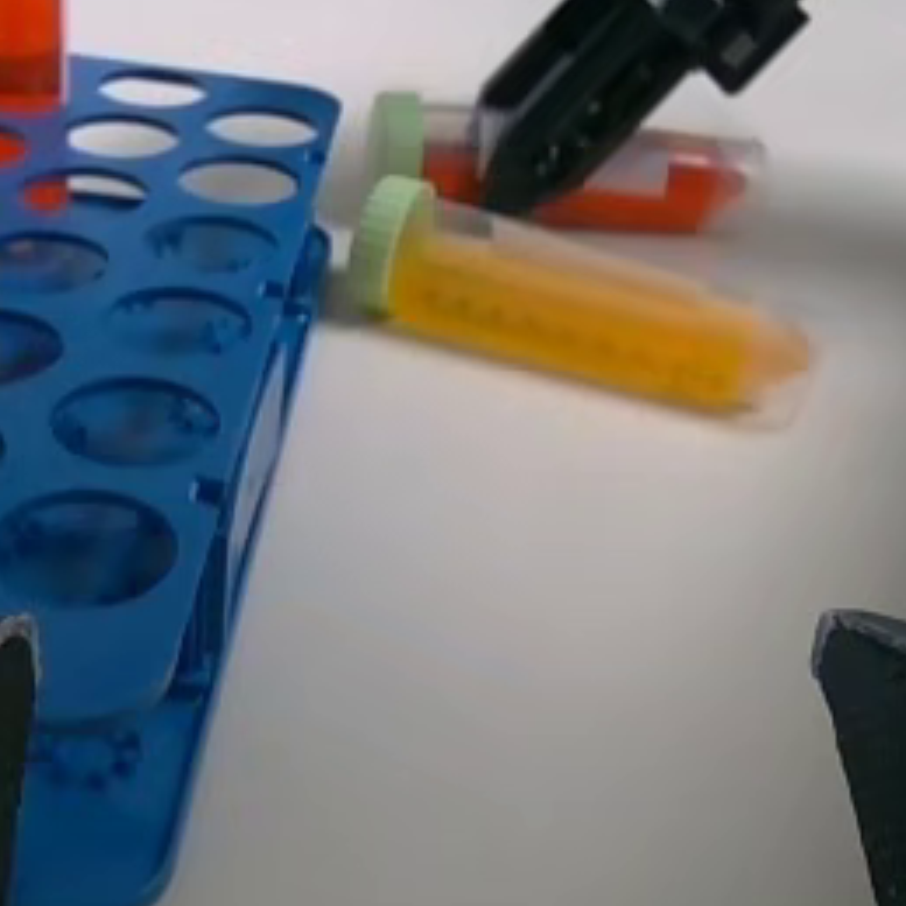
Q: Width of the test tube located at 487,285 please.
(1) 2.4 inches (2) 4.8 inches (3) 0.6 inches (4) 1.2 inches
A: 4
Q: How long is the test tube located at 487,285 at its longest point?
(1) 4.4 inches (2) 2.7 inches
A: 1
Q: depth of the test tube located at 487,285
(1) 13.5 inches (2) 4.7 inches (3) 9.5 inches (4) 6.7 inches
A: 1
